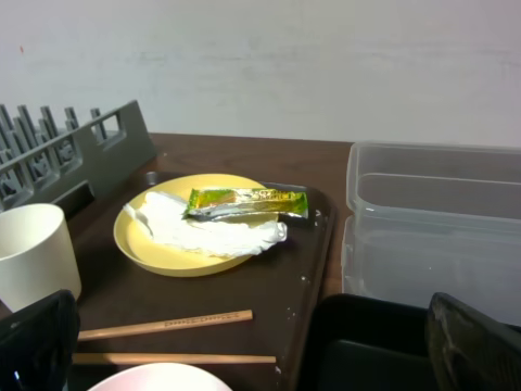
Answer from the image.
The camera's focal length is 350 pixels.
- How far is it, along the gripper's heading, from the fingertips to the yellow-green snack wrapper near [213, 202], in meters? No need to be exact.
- 0.28m or so.
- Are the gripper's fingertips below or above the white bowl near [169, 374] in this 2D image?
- The gripper's fingertips appear above the white bowl near [169, 374] in the 2D image.
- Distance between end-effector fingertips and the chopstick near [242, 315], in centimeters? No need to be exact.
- My estimate: 21cm.
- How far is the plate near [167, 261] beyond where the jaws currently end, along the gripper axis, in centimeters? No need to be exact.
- Something like 23cm.
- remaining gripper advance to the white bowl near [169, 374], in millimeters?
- The white bowl near [169, 374]: 88mm.
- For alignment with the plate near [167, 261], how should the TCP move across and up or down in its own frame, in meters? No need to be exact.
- Move the gripper 0.08m left and 0.14m down.
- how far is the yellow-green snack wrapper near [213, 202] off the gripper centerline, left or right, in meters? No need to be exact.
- 0.04m left, approximately.
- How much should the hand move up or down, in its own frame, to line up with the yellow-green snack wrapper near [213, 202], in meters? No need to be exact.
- It's 0.10m down.
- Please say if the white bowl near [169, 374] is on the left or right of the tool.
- Easy: left.
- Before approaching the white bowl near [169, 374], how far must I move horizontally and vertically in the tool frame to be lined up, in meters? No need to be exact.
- Go 0.05m left and 0.13m down.
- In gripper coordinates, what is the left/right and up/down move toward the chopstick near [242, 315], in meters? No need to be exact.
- It's 0.01m left and 0.14m down.
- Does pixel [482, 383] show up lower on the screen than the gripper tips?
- Yes.
